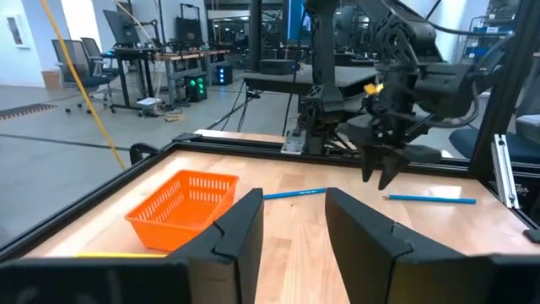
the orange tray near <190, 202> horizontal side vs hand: left
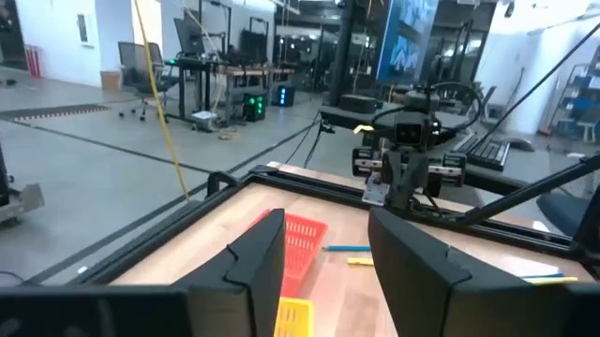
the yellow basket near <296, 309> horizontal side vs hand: left
